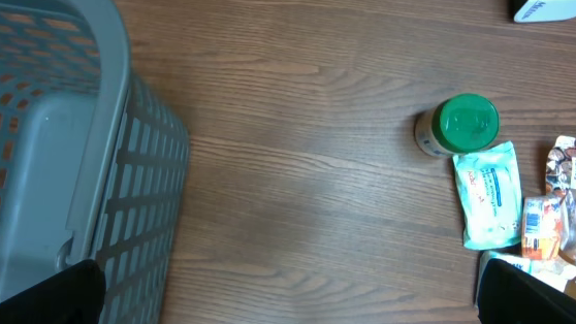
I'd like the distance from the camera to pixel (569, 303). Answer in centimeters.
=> 6.9 cm from the camera.
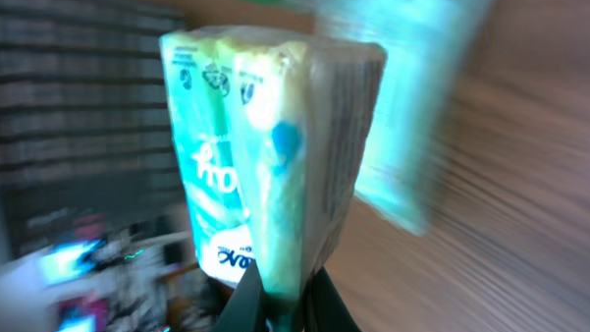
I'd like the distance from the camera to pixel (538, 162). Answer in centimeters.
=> 12.4 cm from the camera.
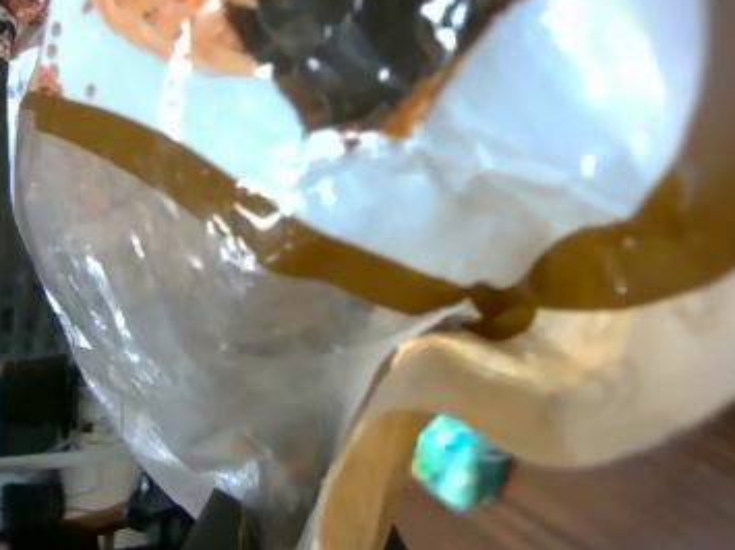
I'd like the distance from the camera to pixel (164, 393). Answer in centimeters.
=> 7.4 cm from the camera.
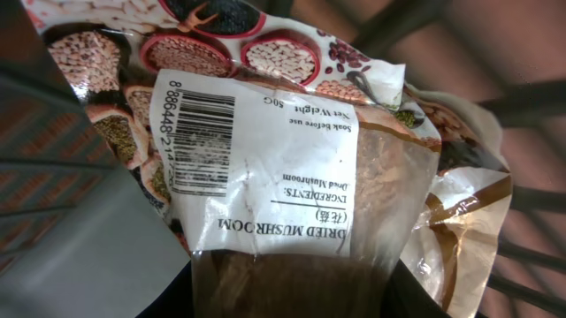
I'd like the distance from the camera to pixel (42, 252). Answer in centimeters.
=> 20.1 cm from the camera.
